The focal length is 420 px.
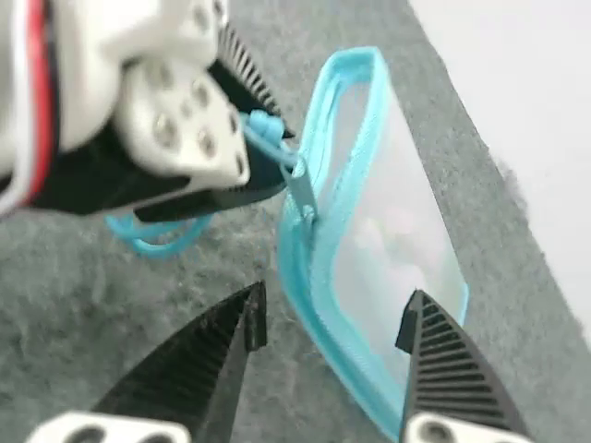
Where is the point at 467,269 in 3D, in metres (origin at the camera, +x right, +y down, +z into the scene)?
(0.138, 0.040, 0.352)

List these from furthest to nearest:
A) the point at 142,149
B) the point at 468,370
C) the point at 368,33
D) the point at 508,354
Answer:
the point at 368,33 → the point at 508,354 → the point at 468,370 → the point at 142,149

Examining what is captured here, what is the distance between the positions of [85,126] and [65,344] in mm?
164

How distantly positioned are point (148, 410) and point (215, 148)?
2.06 inches

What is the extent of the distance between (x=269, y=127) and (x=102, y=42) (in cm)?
8.1

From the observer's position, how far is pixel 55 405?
18.1 cm

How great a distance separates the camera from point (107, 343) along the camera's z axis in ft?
0.652

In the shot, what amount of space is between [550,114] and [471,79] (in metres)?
0.084

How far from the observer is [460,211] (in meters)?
0.372

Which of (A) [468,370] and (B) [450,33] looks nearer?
(A) [468,370]

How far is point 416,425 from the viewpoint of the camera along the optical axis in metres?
0.075

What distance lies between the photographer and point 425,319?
11.1 centimetres

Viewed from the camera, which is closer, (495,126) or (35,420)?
(35,420)

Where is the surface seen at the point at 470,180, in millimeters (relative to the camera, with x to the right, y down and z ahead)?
(157, -39, 394)

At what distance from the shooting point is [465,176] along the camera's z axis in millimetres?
392

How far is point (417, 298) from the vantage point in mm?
121

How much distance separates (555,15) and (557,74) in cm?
5.3

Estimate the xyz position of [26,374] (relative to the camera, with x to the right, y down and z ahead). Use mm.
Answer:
(-120, 66, 179)

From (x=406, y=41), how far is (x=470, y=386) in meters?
0.395

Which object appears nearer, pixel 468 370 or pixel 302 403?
pixel 468 370

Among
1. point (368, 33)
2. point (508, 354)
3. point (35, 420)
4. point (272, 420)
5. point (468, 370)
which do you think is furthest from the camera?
point (368, 33)

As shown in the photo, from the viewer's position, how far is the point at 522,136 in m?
0.422

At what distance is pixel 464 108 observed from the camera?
1.399ft
